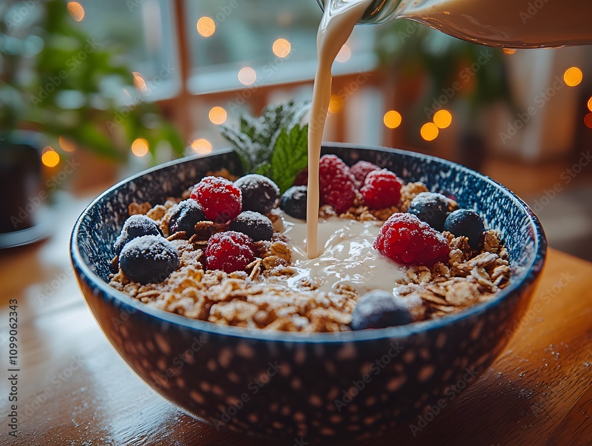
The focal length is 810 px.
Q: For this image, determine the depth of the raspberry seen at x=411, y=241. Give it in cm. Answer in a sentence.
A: From where the picture was taken, the raspberry seen at x=411, y=241 is about 27.3 centimetres away.
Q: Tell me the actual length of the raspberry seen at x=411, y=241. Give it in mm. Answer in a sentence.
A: At full length, the raspberry seen at x=411, y=241 measures close to 24 millimetres.
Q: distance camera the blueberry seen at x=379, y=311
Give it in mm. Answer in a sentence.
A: In this image, the depth of the blueberry seen at x=379, y=311 is roughly 225 millimetres.
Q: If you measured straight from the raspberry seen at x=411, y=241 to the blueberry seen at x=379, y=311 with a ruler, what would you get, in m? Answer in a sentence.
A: The vector from the raspberry seen at x=411, y=241 to the blueberry seen at x=379, y=311 has a length of 0.054 metres.
